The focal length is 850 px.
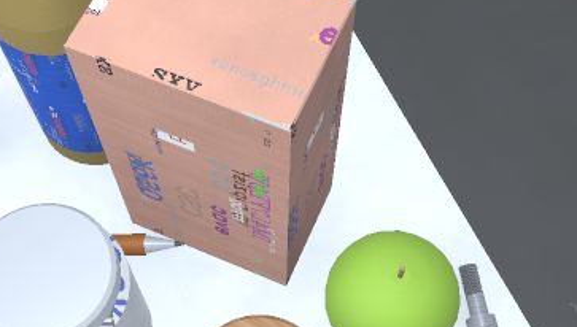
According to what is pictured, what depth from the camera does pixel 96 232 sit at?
1.188 feet

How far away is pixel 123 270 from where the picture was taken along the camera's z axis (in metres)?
0.373

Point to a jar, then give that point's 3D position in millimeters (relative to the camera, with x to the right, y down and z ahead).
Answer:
[59, 300], at (-96, 57, 348)

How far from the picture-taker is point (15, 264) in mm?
355

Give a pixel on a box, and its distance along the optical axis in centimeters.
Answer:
(216, 97), 31.3 centimeters

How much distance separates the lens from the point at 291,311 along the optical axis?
45.0 centimetres

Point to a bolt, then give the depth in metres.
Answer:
[476, 303], 0.441 metres

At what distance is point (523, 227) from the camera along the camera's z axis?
18.76 inches
